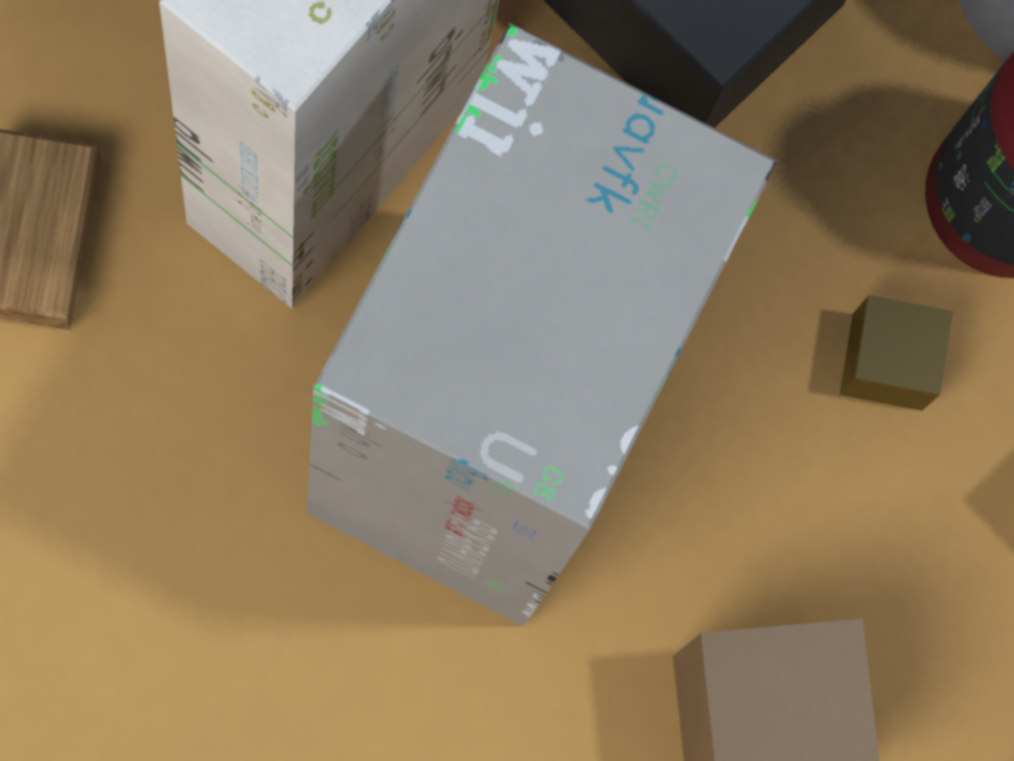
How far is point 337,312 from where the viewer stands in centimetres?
81.0

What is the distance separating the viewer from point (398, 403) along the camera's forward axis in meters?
0.628

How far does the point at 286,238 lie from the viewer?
2.418 feet

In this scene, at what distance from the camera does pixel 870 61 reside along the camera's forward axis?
0.835 meters

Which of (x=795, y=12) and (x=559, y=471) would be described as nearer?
(x=559, y=471)

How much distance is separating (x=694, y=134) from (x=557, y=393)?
65 mm

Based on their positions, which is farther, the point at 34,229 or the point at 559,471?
the point at 34,229

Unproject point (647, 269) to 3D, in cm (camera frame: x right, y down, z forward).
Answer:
(3.0, -2.4, 63.7)

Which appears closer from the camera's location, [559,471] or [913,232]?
[559,471]

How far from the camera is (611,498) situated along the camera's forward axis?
80.5 cm

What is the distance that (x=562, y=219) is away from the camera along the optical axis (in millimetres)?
638

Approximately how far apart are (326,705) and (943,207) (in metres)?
0.213

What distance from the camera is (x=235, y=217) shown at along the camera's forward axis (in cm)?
75.9

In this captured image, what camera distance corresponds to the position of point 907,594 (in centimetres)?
80.6

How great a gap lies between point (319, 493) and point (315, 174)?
0.097 metres

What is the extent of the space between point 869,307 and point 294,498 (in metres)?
0.162

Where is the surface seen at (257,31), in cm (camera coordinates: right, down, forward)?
(-5.2, -7.3, 62.7)

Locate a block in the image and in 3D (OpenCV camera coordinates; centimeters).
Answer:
(896, 353), at (10.4, -0.7, 79.5)
